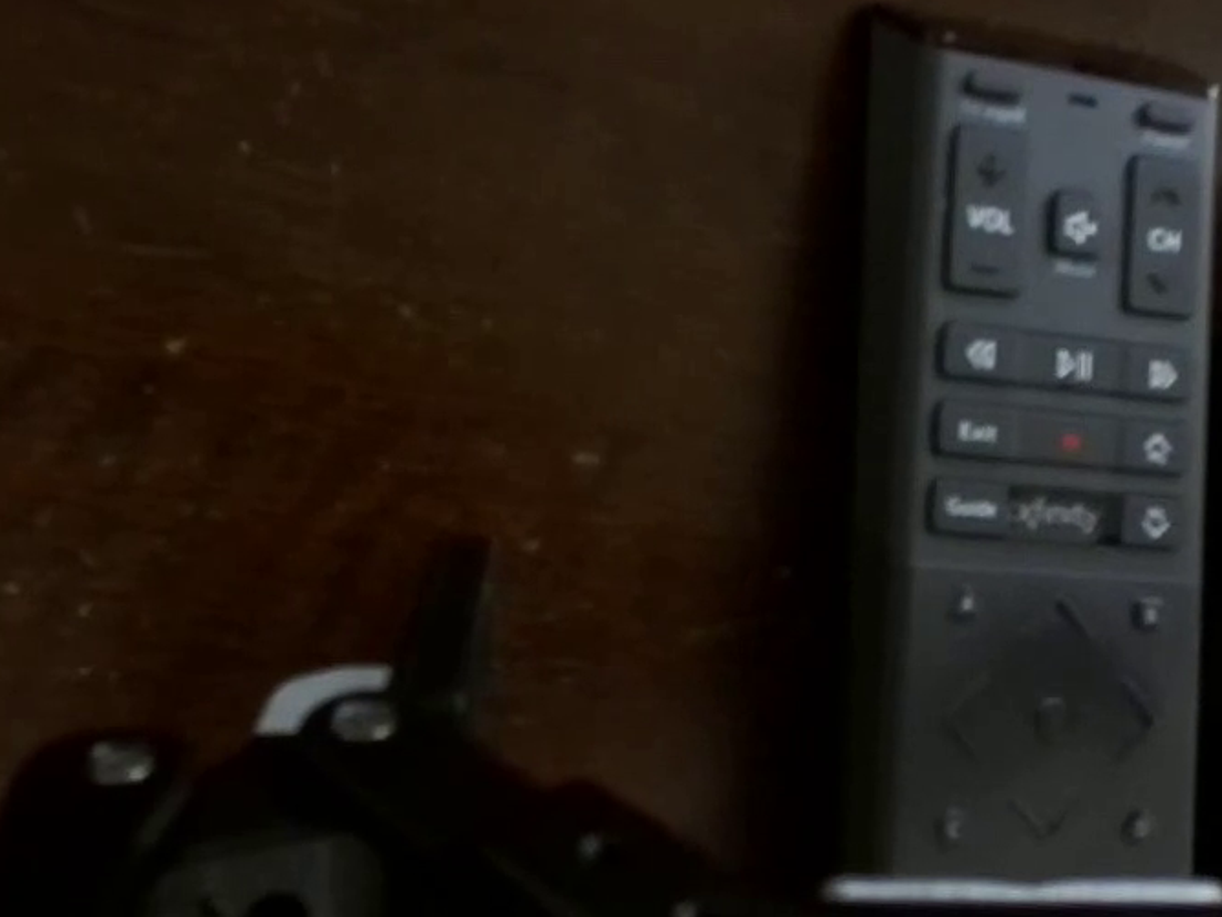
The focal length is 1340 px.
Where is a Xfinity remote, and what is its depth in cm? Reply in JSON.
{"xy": [1038, 156], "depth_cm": 16.1}
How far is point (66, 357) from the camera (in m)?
0.15
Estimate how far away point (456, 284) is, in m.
0.16
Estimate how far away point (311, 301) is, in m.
0.15
